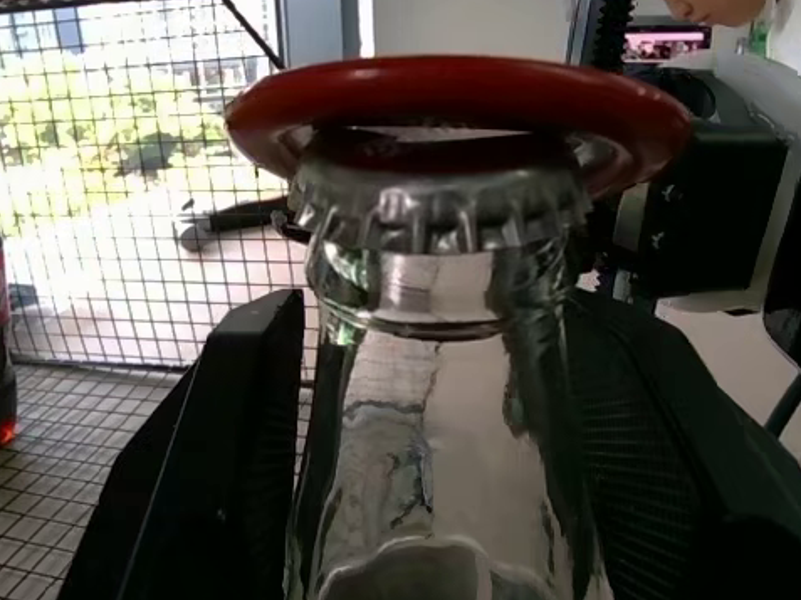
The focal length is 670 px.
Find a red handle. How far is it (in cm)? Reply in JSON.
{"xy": [633, 125], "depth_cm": 6.7}
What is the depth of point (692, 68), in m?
0.143
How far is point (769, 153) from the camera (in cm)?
13.6
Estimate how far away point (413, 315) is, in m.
0.073
